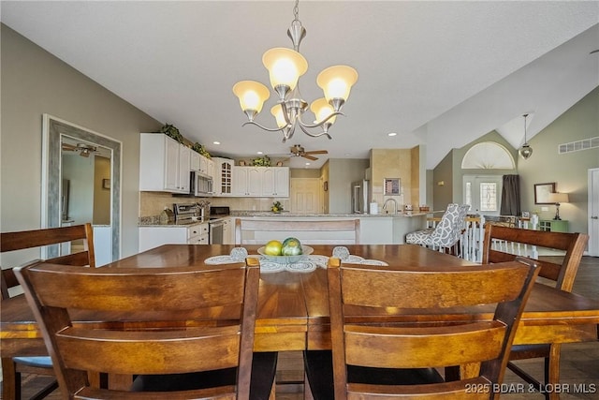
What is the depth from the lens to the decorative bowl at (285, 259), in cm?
125.4
